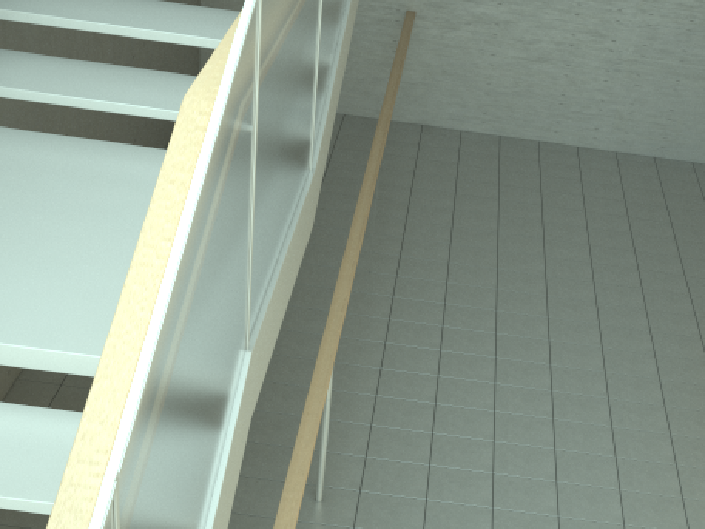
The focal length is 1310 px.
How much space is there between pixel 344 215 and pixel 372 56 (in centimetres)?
224

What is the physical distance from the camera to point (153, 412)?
2.58 metres

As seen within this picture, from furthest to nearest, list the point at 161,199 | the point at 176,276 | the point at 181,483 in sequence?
the point at 161,199
the point at 181,483
the point at 176,276

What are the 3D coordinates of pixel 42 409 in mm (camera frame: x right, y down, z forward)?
(-905, 422, 3909)

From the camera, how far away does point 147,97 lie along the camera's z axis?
5.64m

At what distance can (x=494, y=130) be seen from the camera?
1145 cm

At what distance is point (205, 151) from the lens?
2.96 m

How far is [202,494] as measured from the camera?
331 centimetres

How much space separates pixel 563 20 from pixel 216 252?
8.32 meters

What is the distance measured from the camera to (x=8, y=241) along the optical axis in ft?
15.1

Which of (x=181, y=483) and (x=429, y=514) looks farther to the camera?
(x=429, y=514)

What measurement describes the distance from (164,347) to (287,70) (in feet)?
5.85

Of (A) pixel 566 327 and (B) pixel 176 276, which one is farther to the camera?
(A) pixel 566 327

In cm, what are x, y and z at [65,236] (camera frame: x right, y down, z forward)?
(-97, -7, 468)

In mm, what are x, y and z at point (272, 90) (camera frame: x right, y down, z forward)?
(-219, -461, 3942)

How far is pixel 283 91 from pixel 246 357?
828 mm

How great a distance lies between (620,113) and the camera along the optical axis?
37.0 ft

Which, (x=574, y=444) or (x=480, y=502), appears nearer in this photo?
(x=480, y=502)

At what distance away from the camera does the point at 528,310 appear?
8.36m

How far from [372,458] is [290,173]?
231 cm

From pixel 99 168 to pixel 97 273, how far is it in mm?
939

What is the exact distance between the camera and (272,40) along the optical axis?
12.6ft

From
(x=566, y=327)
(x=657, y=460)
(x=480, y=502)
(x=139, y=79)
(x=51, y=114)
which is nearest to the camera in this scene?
(x=139, y=79)
